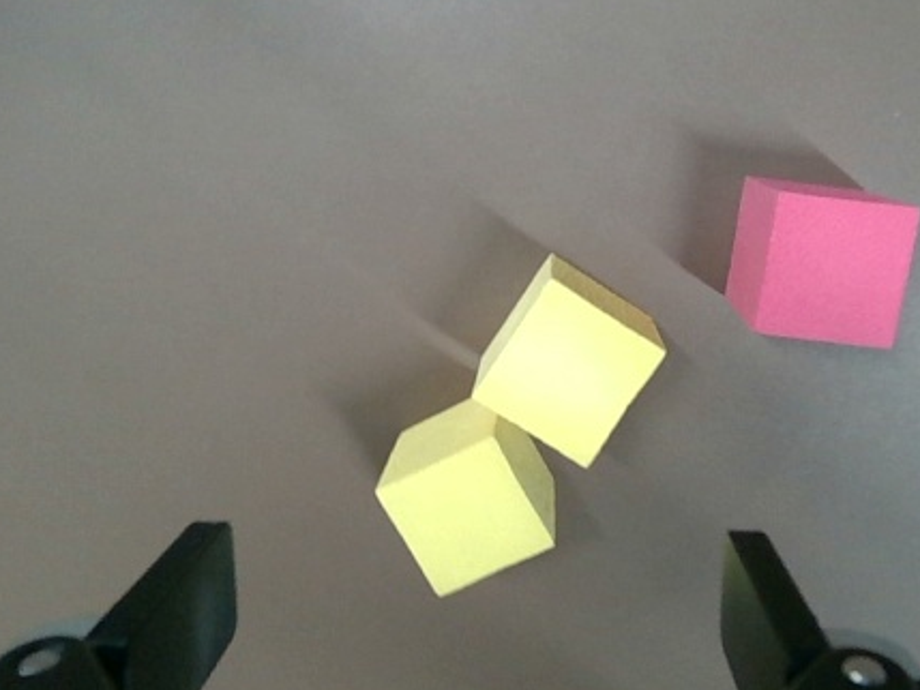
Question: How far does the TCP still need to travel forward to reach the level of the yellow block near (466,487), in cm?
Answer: 19.6 centimeters

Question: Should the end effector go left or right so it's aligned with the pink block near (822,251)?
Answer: right

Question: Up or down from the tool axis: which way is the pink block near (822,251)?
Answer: up

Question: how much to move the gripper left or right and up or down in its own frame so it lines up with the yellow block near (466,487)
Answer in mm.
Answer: 19 millimeters left, 55 millimeters down

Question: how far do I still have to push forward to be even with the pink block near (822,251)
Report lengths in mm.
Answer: 183 millimeters

